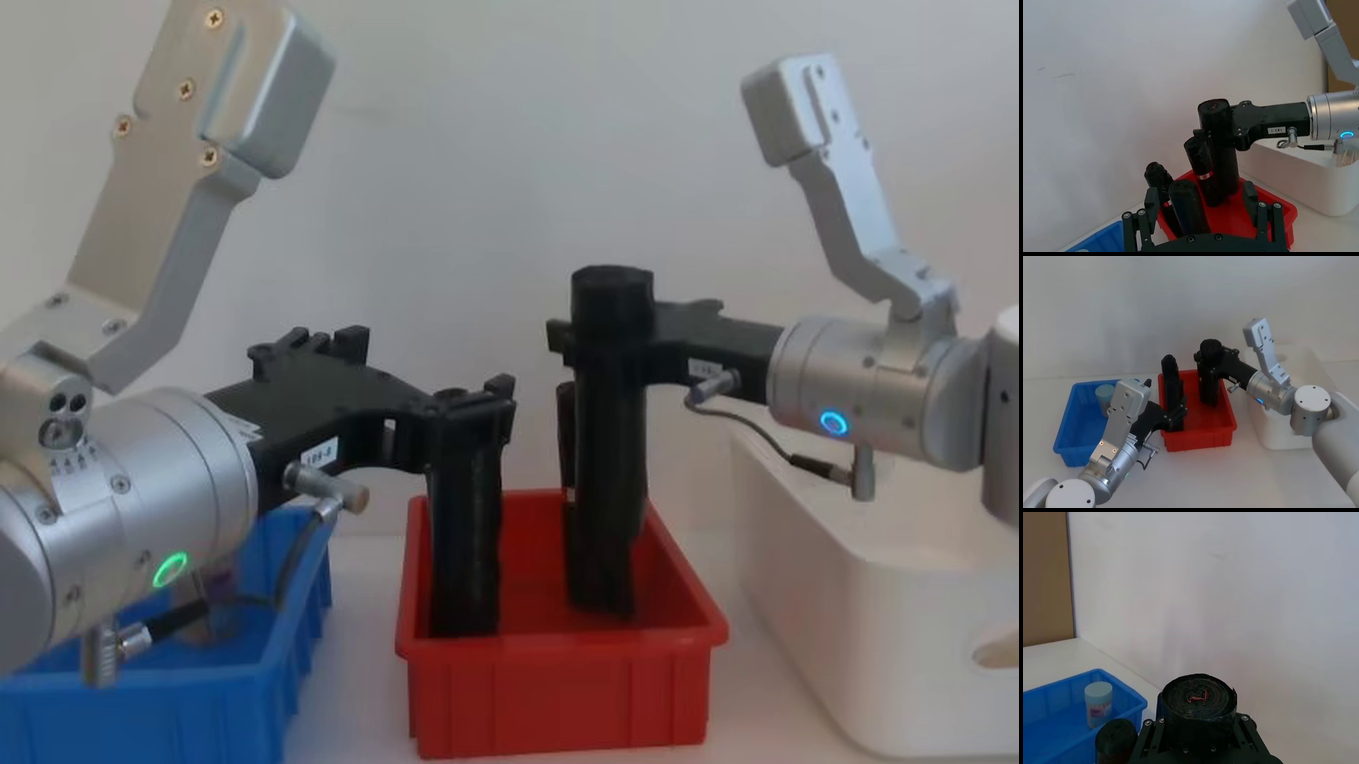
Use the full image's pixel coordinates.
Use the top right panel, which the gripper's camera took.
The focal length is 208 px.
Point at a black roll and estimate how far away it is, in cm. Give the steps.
Pixel: (1187, 209)
Edges: (1175, 212), (1201, 204)
Span in the image = √((1201 - 1175)² + (212 - 204)²) = 27 px
Actual span ≈ 3.8 cm
Depth = focal length × actual span / span in the image = 208 × 3.8 / 27 = 29.3 cm
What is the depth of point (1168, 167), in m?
0.56
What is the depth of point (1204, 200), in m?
0.46
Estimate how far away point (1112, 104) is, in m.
0.47
